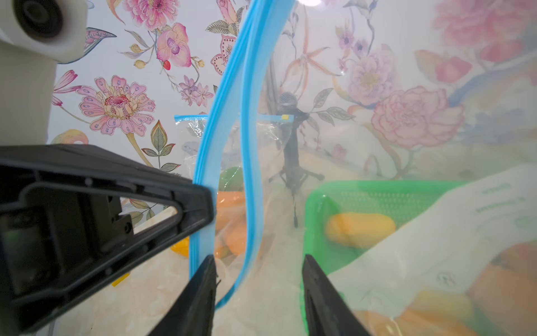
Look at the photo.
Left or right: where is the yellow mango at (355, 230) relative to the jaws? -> Right.
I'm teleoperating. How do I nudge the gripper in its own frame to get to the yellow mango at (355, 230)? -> 0.165 m to the right, 0.165 m down and 0.188 m forward.
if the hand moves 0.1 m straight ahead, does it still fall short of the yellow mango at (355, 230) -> Yes.
